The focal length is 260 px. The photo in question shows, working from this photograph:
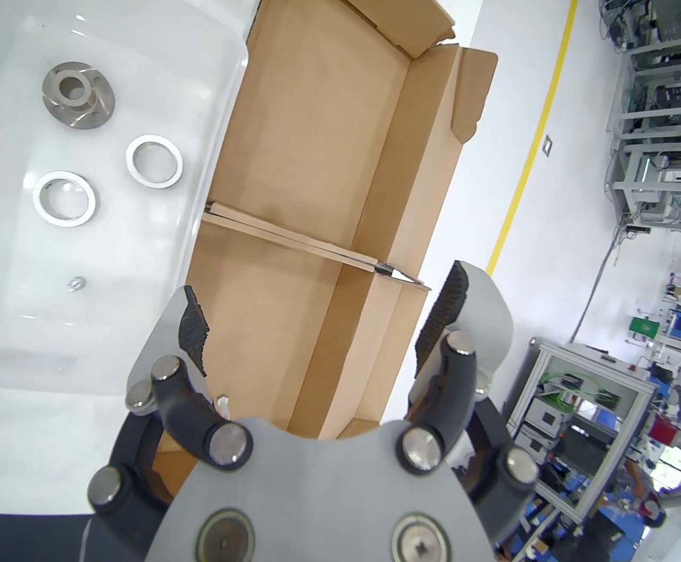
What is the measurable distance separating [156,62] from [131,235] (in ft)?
0.55

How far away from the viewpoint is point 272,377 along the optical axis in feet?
1.22

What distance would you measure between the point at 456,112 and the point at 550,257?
2.50 meters

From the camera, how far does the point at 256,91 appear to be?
0.28 m

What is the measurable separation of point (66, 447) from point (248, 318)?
0.25 metres

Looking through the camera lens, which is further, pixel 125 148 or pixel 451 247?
pixel 451 247

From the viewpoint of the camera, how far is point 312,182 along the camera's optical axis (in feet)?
1.08

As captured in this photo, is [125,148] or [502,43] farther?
[502,43]

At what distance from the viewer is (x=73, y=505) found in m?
0.28

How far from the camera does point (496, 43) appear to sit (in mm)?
1346

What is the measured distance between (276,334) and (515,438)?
3.14 m

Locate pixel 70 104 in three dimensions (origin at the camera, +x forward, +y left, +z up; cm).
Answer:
(19.8, 21.2, 13.9)

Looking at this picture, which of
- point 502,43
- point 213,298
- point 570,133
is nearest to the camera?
point 213,298

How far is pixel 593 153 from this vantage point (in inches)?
85.60

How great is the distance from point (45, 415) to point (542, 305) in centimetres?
313.1

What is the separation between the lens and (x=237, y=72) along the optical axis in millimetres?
189

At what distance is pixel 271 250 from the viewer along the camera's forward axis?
32.7 centimetres

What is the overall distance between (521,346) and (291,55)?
114.43 inches

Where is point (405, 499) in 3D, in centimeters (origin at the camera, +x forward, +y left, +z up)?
(5.0, -1.6, -4.7)

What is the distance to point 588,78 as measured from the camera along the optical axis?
1.88m

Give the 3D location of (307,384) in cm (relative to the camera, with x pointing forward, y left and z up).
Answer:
(39.1, 3.1, -17.3)

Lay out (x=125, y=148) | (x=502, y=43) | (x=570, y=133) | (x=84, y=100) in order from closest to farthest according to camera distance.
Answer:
(x=84, y=100) → (x=125, y=148) → (x=502, y=43) → (x=570, y=133)

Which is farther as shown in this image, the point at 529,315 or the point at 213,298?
the point at 529,315
